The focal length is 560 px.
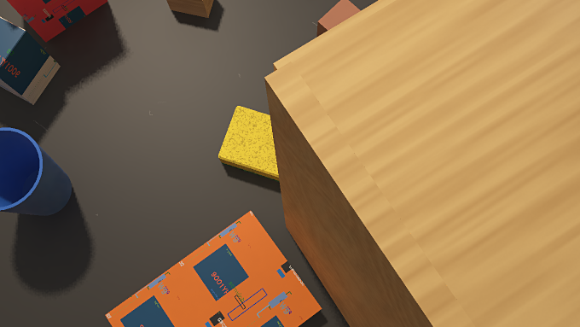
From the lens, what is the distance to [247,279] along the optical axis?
59.3 centimetres

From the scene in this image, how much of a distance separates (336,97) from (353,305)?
0.245 m

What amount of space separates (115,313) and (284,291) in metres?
0.182

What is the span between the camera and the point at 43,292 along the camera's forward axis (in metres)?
0.611

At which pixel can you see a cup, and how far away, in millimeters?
(12, 174), 616 millimeters

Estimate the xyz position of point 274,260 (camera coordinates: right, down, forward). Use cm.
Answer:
(-1.7, 10.5, 59.8)

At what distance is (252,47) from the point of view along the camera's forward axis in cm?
68.4

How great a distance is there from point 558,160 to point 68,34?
62.8cm

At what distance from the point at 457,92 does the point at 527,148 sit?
35 mm

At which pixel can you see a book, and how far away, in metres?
[213,312], 0.585 metres

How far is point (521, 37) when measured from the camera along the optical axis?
23.3 cm

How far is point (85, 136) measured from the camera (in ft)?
2.157

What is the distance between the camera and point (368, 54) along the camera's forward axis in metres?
0.232

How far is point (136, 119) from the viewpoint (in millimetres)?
662

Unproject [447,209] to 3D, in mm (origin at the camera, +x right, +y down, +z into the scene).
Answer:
(61, 18, 214)

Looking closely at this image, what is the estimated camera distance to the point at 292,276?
0.594m
